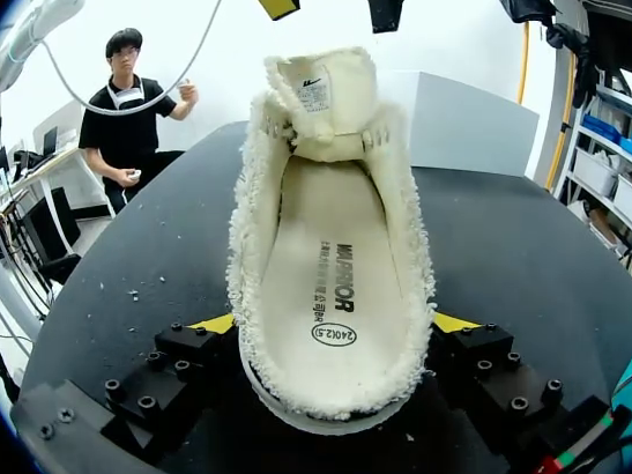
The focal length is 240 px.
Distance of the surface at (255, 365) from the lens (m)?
Measured from the camera, the surface at (255, 365) is 0.067 m away.
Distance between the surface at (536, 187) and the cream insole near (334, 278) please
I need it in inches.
A straight line from the surface at (536, 187) to the cream insole near (334, 278) would be 18.3 in long.
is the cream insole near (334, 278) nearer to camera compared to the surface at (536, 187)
yes
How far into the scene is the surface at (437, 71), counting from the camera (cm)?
Along the camera's viewing axis, the surface at (437, 71) is 104.0 cm out.
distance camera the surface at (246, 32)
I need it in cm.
The surface at (246, 32) lies at roughly 90.8 cm from the camera.
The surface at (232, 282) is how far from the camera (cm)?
Measured from the camera, the surface at (232, 282) is 8.3 cm away.
